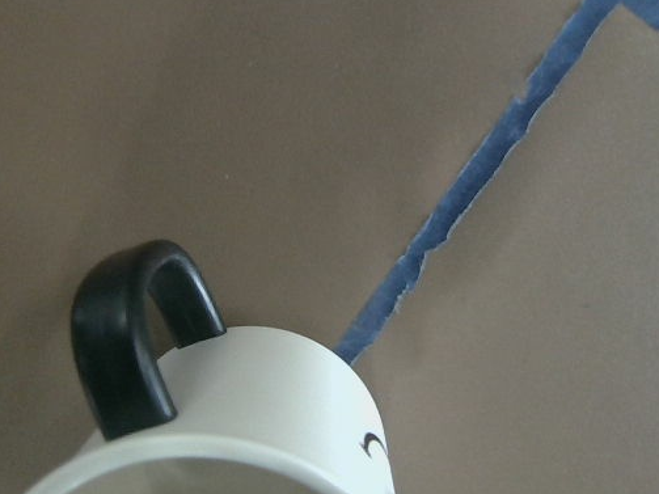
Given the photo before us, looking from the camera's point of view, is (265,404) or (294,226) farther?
(294,226)

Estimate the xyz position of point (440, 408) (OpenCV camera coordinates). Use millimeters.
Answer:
(38, 55, 209)

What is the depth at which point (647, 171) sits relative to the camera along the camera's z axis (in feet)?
0.63

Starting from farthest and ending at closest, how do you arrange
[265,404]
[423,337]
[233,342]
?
[423,337] → [233,342] → [265,404]

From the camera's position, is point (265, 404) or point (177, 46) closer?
point (265, 404)

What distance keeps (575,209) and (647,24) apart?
61 millimetres

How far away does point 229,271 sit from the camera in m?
0.20

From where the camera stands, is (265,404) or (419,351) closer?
(265,404)

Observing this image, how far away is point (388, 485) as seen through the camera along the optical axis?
0.504 feet

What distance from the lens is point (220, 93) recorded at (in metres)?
0.19

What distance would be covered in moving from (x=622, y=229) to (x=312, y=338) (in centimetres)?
10.8

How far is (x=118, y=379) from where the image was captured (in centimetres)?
12.5

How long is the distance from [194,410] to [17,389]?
10.3cm

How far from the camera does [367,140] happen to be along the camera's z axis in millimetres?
192

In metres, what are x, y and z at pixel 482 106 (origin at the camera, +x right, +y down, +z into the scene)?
(0.048, -0.044, 0.189)

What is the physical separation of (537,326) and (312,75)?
11.1cm

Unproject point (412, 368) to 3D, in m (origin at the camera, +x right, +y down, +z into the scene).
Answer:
(0.028, 0.041, 0.206)

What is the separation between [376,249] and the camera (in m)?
0.20

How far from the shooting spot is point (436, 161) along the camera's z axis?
0.633 feet

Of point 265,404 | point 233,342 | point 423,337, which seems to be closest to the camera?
point 265,404

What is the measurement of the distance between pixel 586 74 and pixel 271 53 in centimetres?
9.8

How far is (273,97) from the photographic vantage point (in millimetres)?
190

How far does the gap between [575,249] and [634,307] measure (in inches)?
1.15
